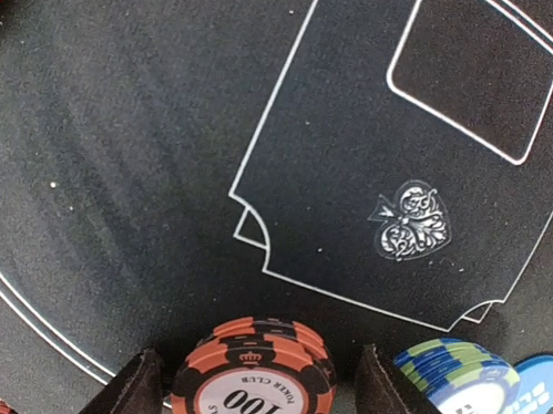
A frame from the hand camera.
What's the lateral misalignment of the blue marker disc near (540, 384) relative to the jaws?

0.104 metres to the right

